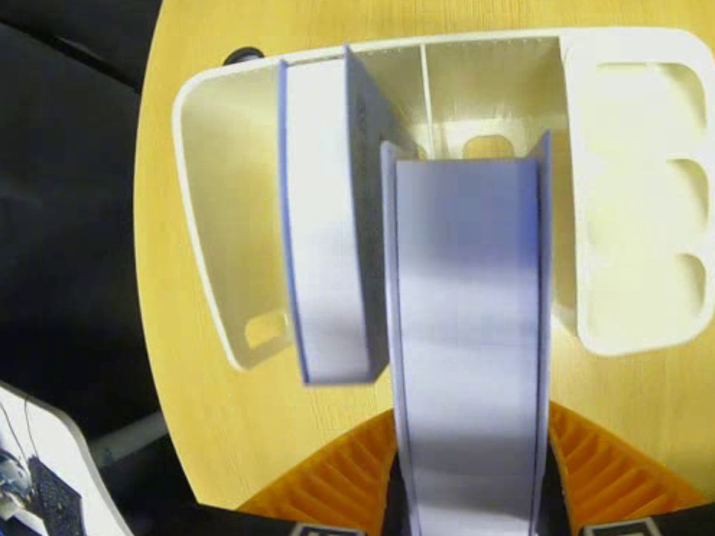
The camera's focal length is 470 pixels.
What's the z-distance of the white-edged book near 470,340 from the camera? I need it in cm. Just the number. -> 9.5
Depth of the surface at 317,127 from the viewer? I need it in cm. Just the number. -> 19.3
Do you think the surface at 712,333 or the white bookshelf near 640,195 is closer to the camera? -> white bookshelf near 640,195
